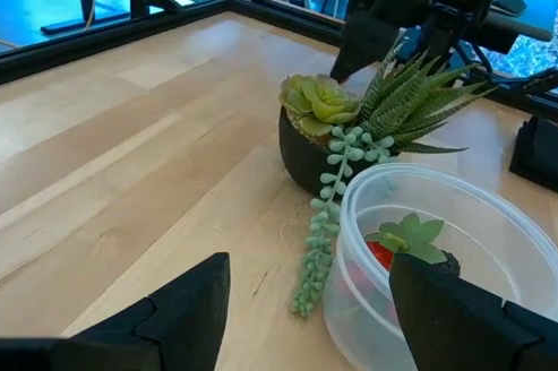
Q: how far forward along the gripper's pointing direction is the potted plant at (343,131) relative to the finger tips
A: 17.5 centimetres
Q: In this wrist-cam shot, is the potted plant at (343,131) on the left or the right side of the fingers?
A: right
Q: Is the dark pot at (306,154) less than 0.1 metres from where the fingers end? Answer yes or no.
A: no
